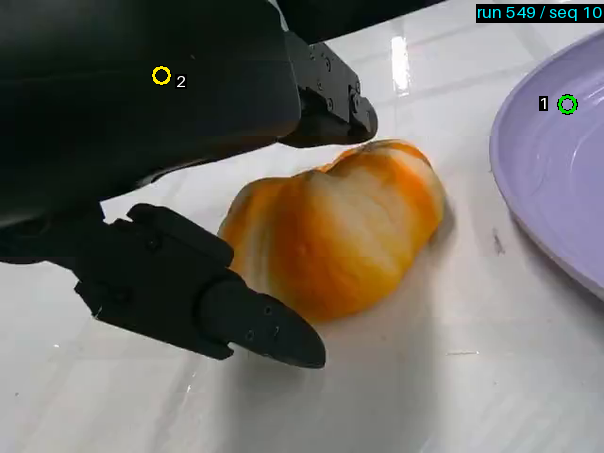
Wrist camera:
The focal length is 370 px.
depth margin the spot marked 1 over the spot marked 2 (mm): 113
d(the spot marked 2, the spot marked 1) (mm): 190
